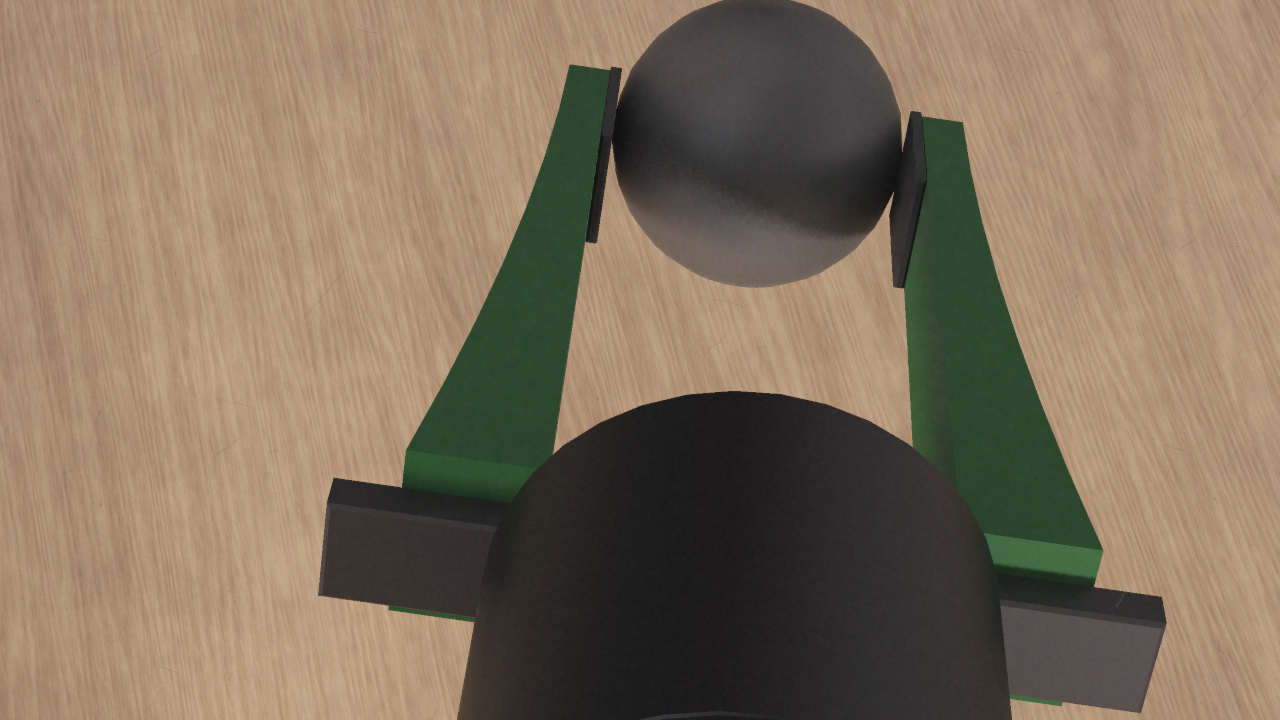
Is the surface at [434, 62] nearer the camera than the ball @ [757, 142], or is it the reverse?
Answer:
The ball @ [757, 142]
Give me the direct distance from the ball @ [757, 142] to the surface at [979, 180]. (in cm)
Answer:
128 centimeters
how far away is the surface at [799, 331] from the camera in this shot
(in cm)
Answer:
160 centimeters
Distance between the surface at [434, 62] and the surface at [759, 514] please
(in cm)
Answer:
145 centimeters
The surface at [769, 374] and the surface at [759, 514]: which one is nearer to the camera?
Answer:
The surface at [759, 514]
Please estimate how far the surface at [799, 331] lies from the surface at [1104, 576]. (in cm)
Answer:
23 centimeters
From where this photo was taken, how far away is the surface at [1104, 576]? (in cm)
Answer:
152 centimeters
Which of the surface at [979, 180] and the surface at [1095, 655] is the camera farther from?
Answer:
The surface at [979, 180]
